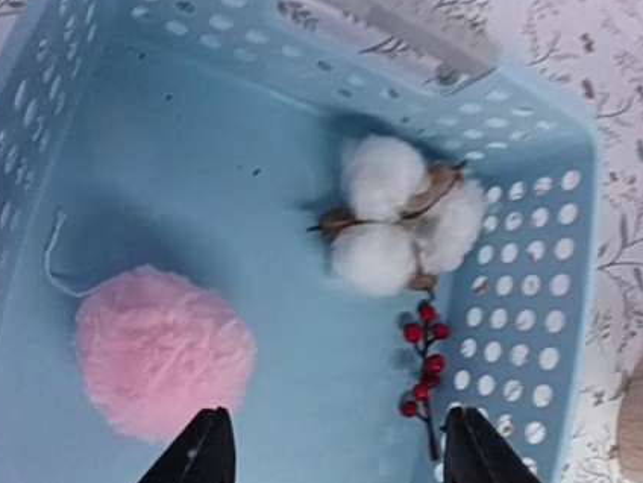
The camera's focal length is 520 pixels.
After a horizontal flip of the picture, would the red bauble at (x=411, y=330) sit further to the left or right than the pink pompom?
left
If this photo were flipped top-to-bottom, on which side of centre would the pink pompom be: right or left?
left
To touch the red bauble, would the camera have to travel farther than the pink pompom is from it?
yes
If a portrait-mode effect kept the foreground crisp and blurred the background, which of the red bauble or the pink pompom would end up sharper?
the pink pompom
